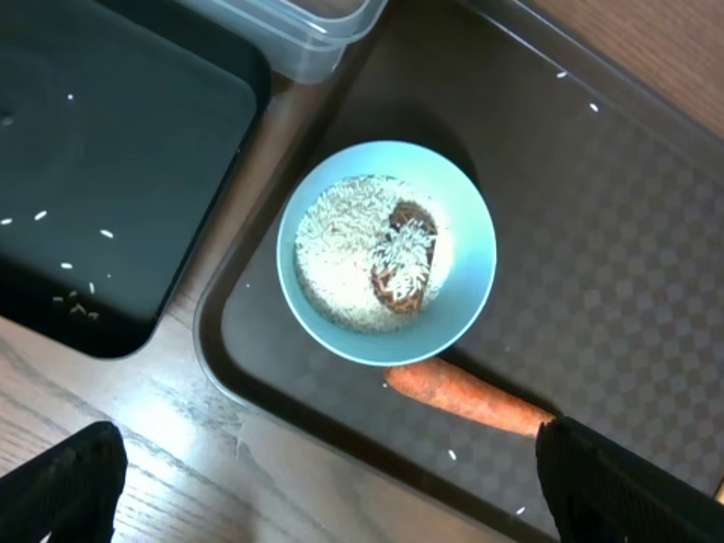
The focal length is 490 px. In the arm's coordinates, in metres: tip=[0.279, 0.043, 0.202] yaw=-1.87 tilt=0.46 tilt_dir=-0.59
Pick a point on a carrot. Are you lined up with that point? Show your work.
Carrot: at (430, 379)
Where the gripper would land: (280, 321)
Offset right in the image ≈ 0.086 m
Offset up in the image ≈ -0.030 m
Image right, in the arm's axes = (cos(yaw), sin(yaw)) = (cos(-1.87), sin(-1.87)) = (-0.295, -0.956)
Image up, in the arm's axes = (-sin(yaw), cos(yaw)) = (0.956, -0.295)
Move = offset right × image right + offset up × image up = 0.086 × (-0.295, -0.956) + (-0.030) × (0.956, -0.295) = (-0.054, -0.073) m
New position = tip + move = (0.279, 0.043) + (-0.054, -0.073) = (0.225, -0.030) m
Distance to move = √((-0.054)² + (-0.073)²) = 0.091 m
Lined up (within 0.02 m)? 0.091 ≥ 0.02, so no
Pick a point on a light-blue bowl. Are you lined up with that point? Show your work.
Light-blue bowl: at (397, 159)
Where the gripper would land: (280, 321)
Offset right in the image ≈ 0.063 m
Offset up in the image ≈ 0.096 m
Image right, in the arm's axes = (cos(yaw), sin(yaw)) = (cos(-1.87), sin(-1.87)) = (-0.295, -0.956)
Image up, in the arm's axes = (-sin(yaw), cos(yaw)) = (0.956, -0.295)
Move = offset right × image right + offset up × image up = 0.063 × (-0.295, -0.956) + 0.096 × (0.956, -0.295) = (0.073, -0.089) m
New position = tip + move = (0.279, 0.043) + (0.073, -0.089) = (0.352, -0.046) m
Distance to move = √(0.073² + (-0.089)²) = 0.115 m
Lined up (within 0.02 m)? 0.115 ≥ 0.02, so no
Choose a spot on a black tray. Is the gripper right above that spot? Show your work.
Black tray: at (638, 329)
Where the gripper would land: (280, 321)
Offset right in the image ≈ 0.243 m
Offset up in the image ≈ -0.005 m
Image right, in the arm's axes = (cos(yaw), sin(yaw)) = (cos(-1.87), sin(-1.87)) = (-0.295, -0.956)
Image up, in the arm's axes = (-sin(yaw), cos(yaw)) = (0.956, -0.295)
Move = offset right × image right + offset up × image up = 0.243 × (-0.295, -0.956) + (-0.005) × (0.956, -0.295) = (-0.076, -0.231) m
New position = tip + move = (0.279, 0.043) + (-0.076, -0.231) = (0.203, -0.188) m
Distance to move = √((-0.076)² + (-0.231)²) = 0.243 m
Lined up (within 0.02 m)? 0.243 ≥ 0.02, so no
